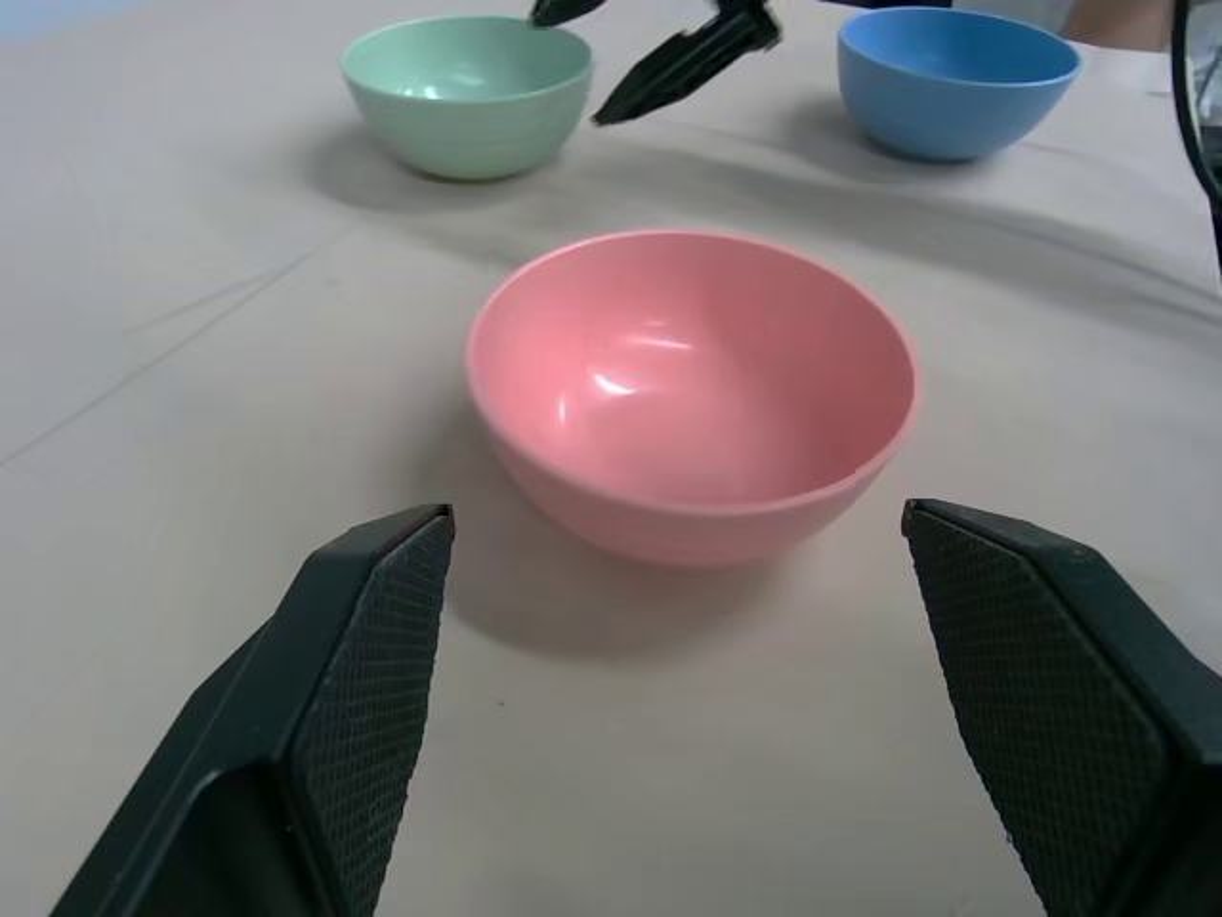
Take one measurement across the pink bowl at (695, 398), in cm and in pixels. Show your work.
True span ≈ 12.1 cm
Endpoints: (474, 398), (917, 398)
Span in pixels = 917 − 474 = 443 px
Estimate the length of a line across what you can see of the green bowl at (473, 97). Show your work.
True span ≈ 11.5 cm
Endpoints: (354, 97), (587, 97)
Span in pixels = 587 − 354 = 233 px
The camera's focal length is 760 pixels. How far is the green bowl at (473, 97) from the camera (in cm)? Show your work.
Distance = focal length × true span ÷ span in pixels = 760 × 11.5 ÷ 233 = 37.5 cm
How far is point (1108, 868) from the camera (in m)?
0.062
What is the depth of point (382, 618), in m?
0.074
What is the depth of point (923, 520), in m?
0.099
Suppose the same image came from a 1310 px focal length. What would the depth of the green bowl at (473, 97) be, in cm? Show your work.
Distance = focal length × true span ÷ span in pixels = 1310 × 11.5 ÷ 233 = 64.7 cm
